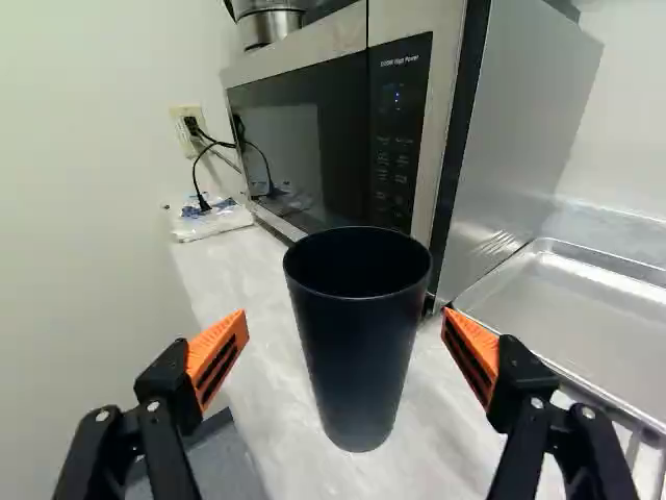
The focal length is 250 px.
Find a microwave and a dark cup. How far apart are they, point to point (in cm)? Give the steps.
Microwave: at (322, 125), depth ≈ 28.7 cm
Dark cup: at (359, 344), depth ≈ 13.1 cm
Offset in the image plane ≈ 20.3 cm
Depth offset = 28.7 - 13.1 = 15.6 cm
Straight-line distance = sqrt(offset in the image plane^2 + depth offset^2) = sqrt(20.3^2 + 15.6^2) = 25.6 cm
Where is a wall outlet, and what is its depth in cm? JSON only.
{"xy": [189, 127], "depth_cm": 62.0}
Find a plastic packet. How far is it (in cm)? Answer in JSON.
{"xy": [211, 218], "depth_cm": 60.6}
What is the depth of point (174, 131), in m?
0.61
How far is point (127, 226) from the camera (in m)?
0.62
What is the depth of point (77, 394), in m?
0.69
